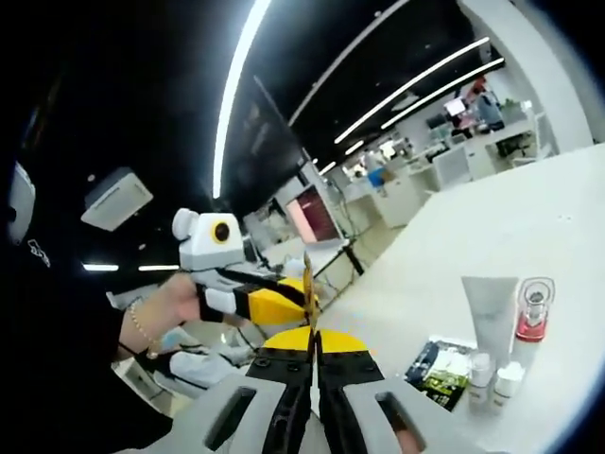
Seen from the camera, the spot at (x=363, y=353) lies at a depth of 7.9 centimeters.
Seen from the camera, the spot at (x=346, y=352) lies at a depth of 8.0 centimeters.
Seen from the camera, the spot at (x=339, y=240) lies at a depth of 72.5 centimeters.
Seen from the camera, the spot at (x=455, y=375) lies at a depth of 18.4 centimeters.
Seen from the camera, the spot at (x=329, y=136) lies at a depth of 473.5 centimeters.
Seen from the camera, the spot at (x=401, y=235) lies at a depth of 82.4 centimeters.
